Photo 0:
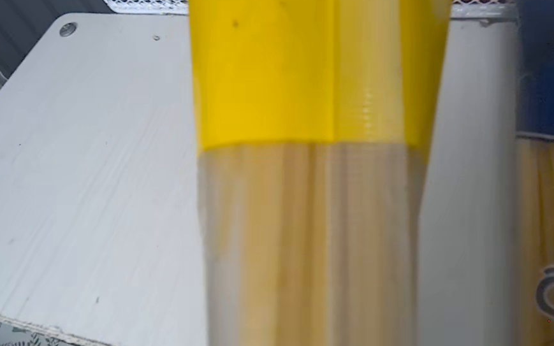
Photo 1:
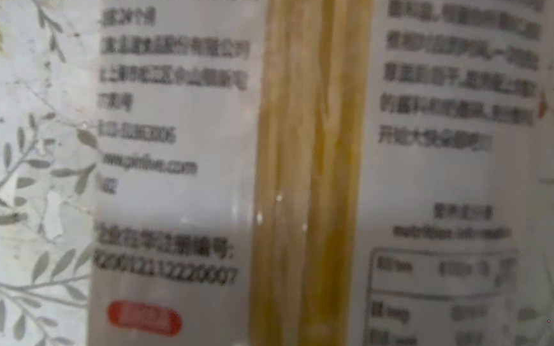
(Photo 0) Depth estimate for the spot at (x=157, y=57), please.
Depth: 11in.
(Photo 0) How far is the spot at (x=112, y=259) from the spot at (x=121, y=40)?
Straight line: 6in.
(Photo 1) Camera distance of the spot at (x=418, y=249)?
About 3in from the camera.
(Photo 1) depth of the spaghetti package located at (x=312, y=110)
About 3in.
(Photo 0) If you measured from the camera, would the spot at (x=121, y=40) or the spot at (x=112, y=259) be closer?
The spot at (x=112, y=259), I think.
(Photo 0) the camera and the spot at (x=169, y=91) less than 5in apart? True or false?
False.
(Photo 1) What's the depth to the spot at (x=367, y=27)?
About 3in from the camera.
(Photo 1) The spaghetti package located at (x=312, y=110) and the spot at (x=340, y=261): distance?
I'd say 1in.
